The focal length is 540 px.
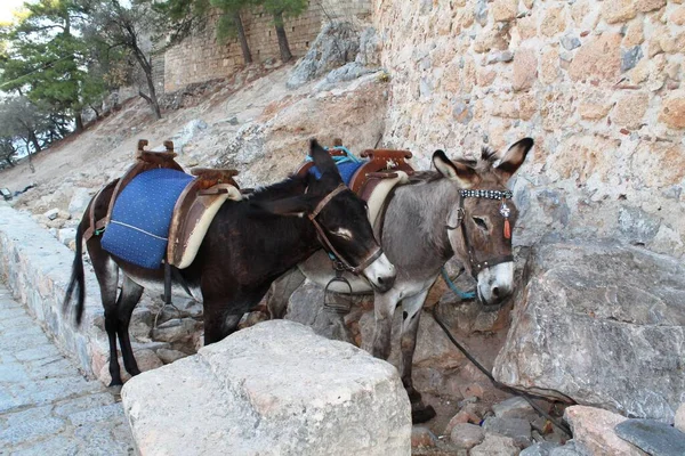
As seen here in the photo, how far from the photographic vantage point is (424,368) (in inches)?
146

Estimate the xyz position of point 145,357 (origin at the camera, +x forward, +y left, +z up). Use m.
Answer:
(4.06, 1.49, -0.98)

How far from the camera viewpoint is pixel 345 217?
2861 mm

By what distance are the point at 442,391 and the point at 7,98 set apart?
29373 millimetres

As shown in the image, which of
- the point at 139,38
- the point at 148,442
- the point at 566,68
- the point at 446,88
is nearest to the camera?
the point at 148,442

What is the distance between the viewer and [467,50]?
4.52 meters

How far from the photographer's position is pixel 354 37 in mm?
12680

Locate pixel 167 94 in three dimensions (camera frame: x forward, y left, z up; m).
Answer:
(22.83, 7.48, 5.72)

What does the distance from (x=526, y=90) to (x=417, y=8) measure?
7.33 feet

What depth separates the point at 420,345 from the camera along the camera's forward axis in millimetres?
3729

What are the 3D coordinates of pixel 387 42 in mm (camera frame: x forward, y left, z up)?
(7168, -604, 2486)

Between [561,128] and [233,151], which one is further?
[233,151]

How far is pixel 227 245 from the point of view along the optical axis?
3068mm

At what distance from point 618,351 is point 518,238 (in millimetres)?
1394

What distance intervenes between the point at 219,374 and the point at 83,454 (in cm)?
131

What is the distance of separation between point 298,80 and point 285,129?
5.69m

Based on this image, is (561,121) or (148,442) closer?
(148,442)

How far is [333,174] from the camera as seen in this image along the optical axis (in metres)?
3.01

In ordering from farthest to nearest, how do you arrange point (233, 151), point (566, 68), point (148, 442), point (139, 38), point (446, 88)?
point (139, 38) → point (233, 151) → point (446, 88) → point (566, 68) → point (148, 442)

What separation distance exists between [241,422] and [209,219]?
1.54 meters

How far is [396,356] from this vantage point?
3805mm

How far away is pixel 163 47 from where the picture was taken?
23.2m

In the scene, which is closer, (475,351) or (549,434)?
(549,434)
